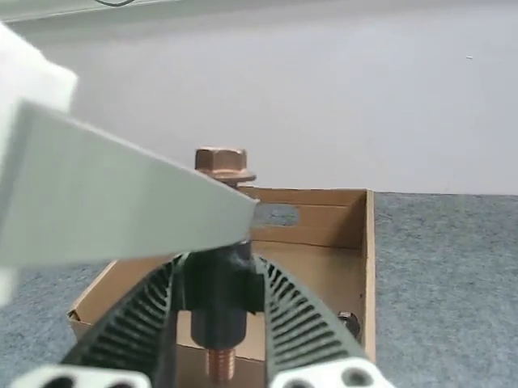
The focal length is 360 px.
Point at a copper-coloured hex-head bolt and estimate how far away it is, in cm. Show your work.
Position in the image: (223, 165)
Edges: (195, 165), (246, 167)
Span in the image = √((246 - 195)² + (167 - 165)²) = 51 px
Real span ≈ 1.5 cm
Depth = focal length · real span / span in the image = 360 · 1.5 / 51 = 10.6 cm
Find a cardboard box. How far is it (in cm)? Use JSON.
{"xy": [326, 250], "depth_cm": 37.9}
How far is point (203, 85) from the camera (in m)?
0.48
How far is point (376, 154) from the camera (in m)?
0.46
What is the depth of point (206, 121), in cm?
50.4
